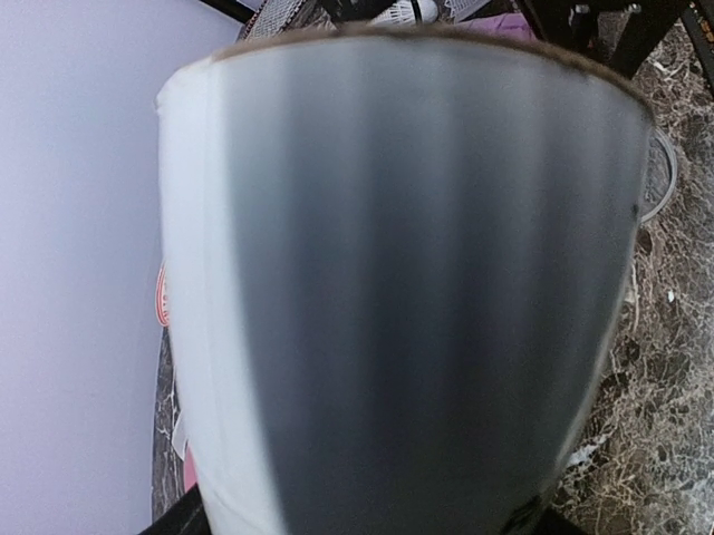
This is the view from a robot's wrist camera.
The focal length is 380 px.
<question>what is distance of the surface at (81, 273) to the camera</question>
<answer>53.1 centimetres</answer>
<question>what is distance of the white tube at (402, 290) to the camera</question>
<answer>5.3 centimetres</answer>
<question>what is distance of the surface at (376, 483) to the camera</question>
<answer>5.5 centimetres</answer>
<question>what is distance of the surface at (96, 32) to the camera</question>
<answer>52.5 centimetres</answer>
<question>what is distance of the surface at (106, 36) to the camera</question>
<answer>54.0 centimetres</answer>
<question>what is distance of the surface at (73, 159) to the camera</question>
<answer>51.8 centimetres</answer>
